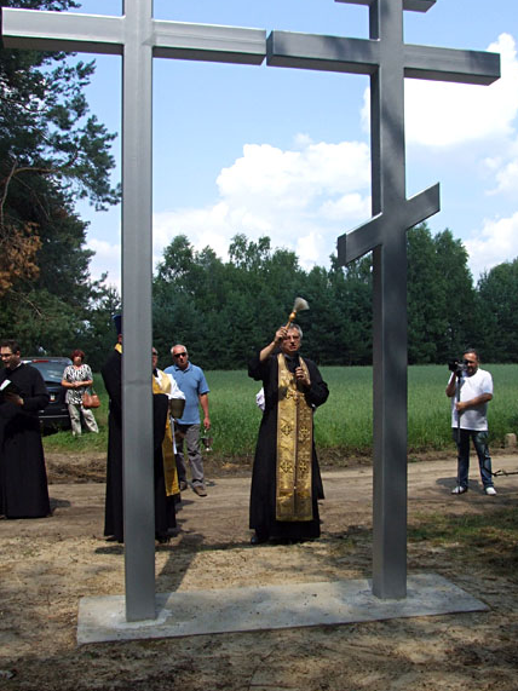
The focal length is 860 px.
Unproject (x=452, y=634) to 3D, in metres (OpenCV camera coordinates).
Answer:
(1.11, 1.67, 4.94)

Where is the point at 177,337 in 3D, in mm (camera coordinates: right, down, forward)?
(-5679, -577, 60217)

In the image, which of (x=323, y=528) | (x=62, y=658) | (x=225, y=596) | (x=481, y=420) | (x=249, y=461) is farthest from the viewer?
(x=249, y=461)

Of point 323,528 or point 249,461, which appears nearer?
point 323,528

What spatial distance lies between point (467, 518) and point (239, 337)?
5551 centimetres

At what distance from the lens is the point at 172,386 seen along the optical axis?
9.65 meters

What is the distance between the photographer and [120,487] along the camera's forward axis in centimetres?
740

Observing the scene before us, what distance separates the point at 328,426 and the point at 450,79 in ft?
39.6

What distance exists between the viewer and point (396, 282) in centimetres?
555

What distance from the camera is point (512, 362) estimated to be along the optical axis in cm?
7786

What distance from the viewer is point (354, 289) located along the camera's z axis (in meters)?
65.9

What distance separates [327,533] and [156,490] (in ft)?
6.46

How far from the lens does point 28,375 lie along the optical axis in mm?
9493

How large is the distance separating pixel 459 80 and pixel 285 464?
3.57 meters

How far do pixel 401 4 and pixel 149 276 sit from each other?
241 centimetres

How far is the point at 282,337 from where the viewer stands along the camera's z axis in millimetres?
7582

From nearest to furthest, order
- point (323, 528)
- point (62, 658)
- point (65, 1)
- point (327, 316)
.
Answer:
point (62, 658) < point (323, 528) < point (65, 1) < point (327, 316)

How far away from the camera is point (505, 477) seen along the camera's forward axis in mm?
12514

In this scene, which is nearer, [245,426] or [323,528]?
[323,528]

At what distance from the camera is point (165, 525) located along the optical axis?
25.0ft

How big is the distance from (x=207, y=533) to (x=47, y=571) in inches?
87.3

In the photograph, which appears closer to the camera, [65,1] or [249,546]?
[249,546]

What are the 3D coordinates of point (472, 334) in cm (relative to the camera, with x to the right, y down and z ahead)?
(1908, -96, 7709)
